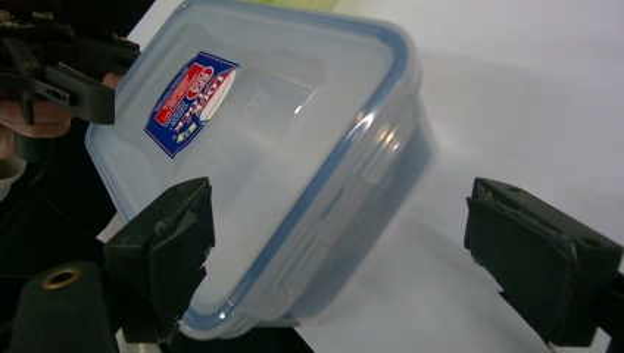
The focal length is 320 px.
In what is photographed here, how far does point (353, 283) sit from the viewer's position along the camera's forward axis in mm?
152

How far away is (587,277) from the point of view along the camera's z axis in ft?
0.202

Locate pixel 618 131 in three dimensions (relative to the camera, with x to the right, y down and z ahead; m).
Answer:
(0.120, -0.017, 0.124)

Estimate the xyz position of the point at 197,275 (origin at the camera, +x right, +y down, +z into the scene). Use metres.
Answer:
(-0.029, 0.025, 0.081)

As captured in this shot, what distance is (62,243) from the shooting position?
1.412 feet

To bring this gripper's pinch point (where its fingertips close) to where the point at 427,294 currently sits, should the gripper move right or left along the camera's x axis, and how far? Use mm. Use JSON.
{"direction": "right", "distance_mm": 40}

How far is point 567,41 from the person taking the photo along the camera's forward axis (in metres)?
0.147

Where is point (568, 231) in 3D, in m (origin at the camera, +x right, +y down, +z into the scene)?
(0.053, 0.011, 0.065)

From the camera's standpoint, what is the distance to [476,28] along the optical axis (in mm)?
174

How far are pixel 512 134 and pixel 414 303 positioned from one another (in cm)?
8.7

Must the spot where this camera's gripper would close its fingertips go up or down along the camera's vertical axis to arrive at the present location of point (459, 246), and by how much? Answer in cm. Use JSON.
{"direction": "down", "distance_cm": 2.3}

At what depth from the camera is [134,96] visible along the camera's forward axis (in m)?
0.224

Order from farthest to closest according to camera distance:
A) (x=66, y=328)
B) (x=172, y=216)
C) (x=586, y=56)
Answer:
(x=586, y=56) > (x=172, y=216) > (x=66, y=328)

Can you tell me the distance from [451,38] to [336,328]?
166mm

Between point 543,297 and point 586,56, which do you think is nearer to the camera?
point 543,297

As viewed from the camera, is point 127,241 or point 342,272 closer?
point 127,241

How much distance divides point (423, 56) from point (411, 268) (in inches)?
4.71

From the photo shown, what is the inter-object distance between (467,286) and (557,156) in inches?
2.56

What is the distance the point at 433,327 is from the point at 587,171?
8.6cm

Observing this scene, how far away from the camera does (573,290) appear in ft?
0.206

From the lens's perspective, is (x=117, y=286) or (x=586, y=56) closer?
(x=117, y=286)

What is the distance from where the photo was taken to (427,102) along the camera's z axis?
0.562ft

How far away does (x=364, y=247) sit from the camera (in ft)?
0.511

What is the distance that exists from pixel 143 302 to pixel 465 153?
14.2cm

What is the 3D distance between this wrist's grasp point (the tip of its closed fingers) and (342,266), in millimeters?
60

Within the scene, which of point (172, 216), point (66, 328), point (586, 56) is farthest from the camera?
point (586, 56)

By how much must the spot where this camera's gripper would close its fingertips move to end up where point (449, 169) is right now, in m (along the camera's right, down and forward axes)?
(0.056, -0.010, 0.038)
